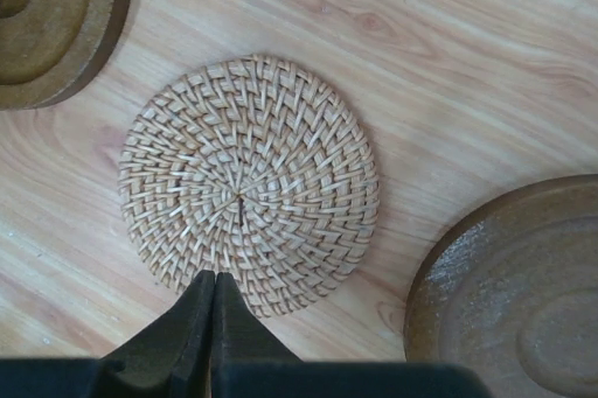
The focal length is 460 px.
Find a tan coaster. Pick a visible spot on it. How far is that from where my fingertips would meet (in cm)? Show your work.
Where the fingertips would meet: at (215, 283), depth ≈ 14.9 cm
Tan coaster: at (250, 180), depth ≈ 16.5 cm
Ahead = object depth − fingertip depth = 16.5 − 14.9 = 1.6 cm
Right of the fingertips ≈ 1.2 cm
Down from the fingertips ≈ -3.5 cm
Total distance = √(ahead² + right² + down²) = √(1.6² + 1.2² + (-3.5)²) = 4.0 cm
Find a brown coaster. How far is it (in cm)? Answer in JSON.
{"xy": [509, 302], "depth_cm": 14.8}
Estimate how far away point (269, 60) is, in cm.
15.1
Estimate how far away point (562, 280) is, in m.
0.142
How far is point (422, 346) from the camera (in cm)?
16.1
